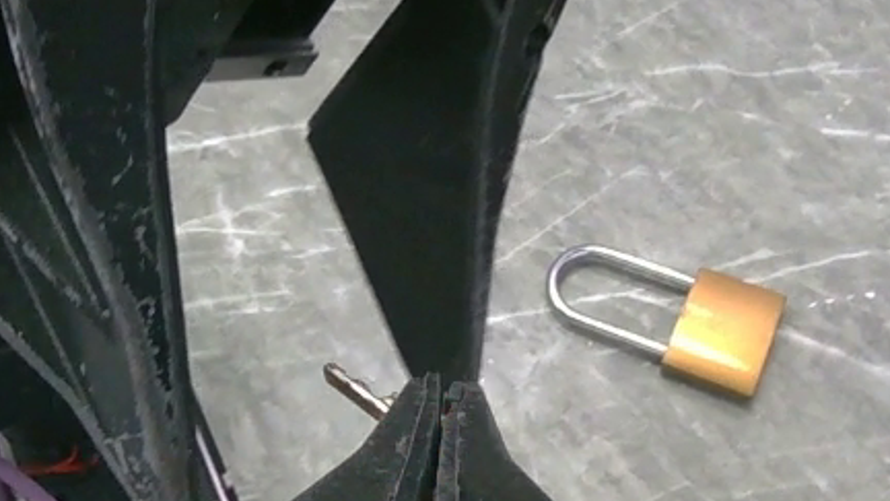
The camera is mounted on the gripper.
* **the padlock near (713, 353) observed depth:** 42.4 centimeters.
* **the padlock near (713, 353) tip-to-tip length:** 11.5 centimeters.
